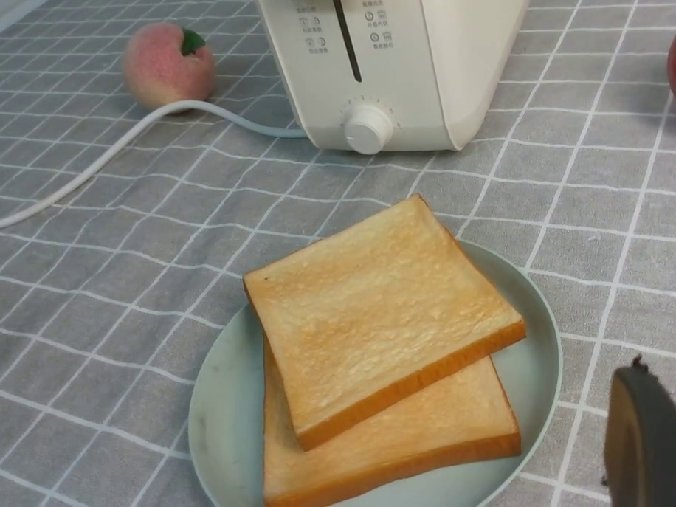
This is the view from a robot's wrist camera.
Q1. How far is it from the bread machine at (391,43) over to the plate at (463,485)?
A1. 25.7 centimeters

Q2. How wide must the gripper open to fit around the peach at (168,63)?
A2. 7.7 centimeters

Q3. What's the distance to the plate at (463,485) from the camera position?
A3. 29.3 centimeters

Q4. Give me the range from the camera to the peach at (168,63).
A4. 57.6 centimeters

